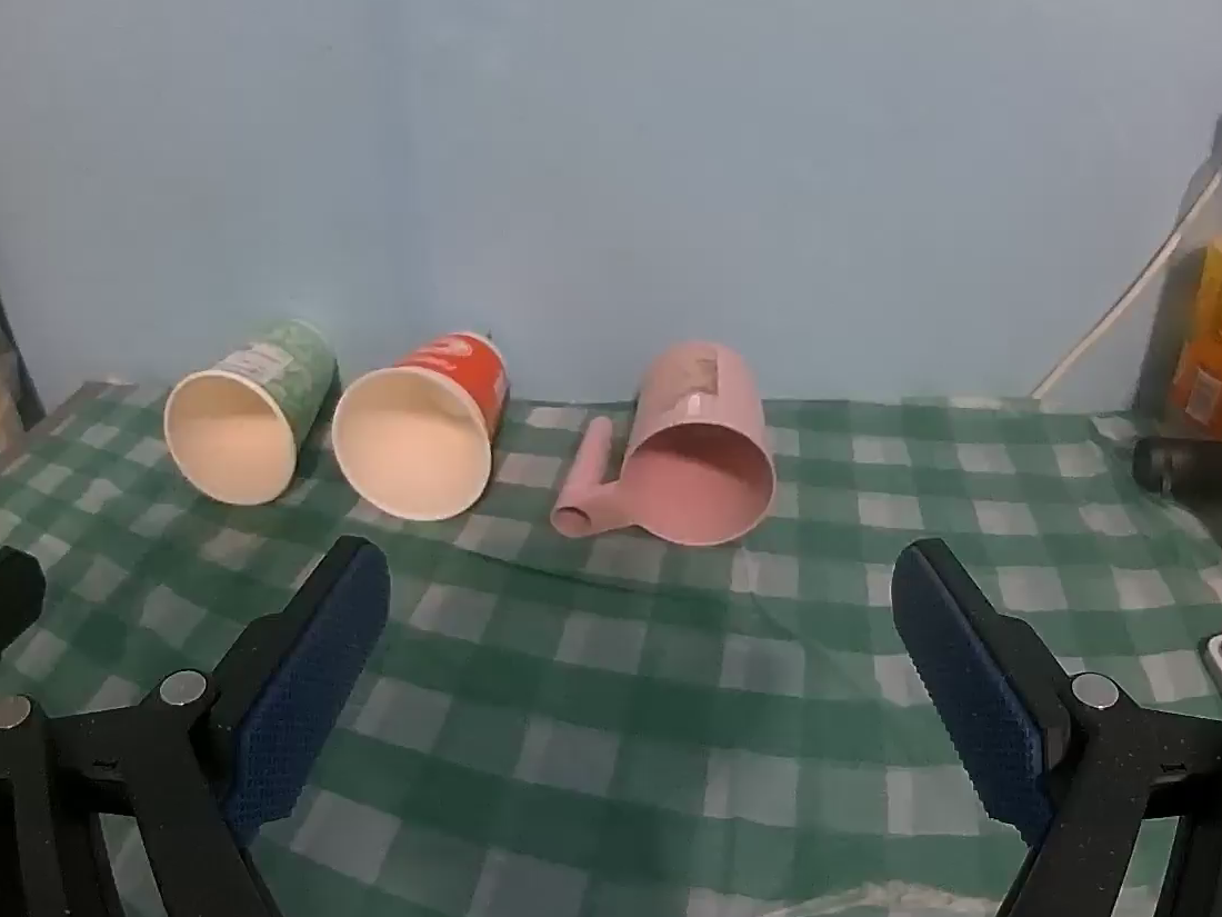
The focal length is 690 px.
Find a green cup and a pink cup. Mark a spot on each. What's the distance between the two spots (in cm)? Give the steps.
Green cup: pixel (240, 418), depth ≈ 37.9 cm
Pink cup: pixel (698, 468), depth ≈ 37.0 cm
Gap in the image plane ≈ 28.5 cm
Depth gap = 37.9 - 37.0 = 0.9 cm
Distance = √(gap in the image plane² + depth gap²) = √(28.5² + 0.9²) = 28.5 cm
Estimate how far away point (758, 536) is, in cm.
34.0
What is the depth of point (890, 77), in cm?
34.8
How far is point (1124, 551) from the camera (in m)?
0.301
